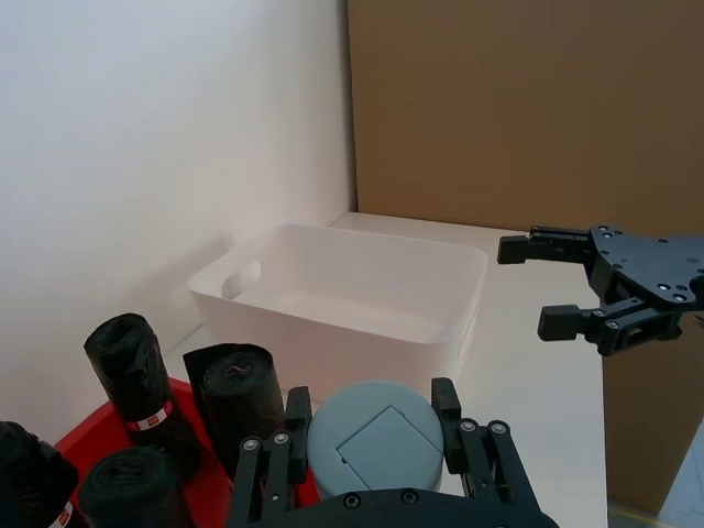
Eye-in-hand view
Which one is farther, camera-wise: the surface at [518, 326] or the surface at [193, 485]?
the surface at [518, 326]

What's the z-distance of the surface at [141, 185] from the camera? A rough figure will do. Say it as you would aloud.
forty-eight centimetres

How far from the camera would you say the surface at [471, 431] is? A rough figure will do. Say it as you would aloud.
sixteen centimetres

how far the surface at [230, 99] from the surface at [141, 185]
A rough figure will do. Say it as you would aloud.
eighteen centimetres

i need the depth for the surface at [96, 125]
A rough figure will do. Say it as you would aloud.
forty-three centimetres

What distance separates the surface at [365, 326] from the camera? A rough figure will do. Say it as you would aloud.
fifty-eight centimetres

